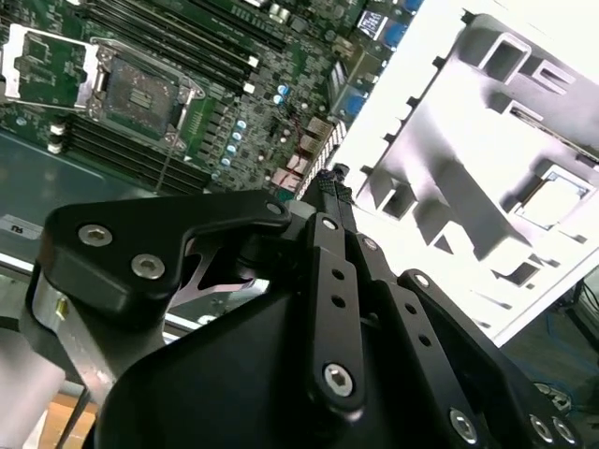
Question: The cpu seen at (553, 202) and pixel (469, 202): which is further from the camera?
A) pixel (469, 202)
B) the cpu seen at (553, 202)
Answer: B

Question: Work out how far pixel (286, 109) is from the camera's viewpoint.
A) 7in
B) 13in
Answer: B

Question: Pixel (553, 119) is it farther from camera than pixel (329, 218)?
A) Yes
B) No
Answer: A

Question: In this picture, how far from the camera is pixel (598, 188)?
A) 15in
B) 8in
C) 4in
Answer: A

